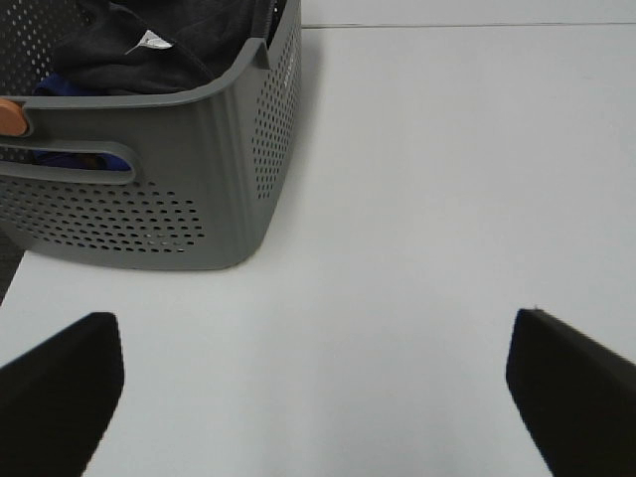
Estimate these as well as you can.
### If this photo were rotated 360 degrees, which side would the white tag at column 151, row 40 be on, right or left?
Left.

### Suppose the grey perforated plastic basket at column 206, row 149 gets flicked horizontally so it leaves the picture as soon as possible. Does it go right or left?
Left.

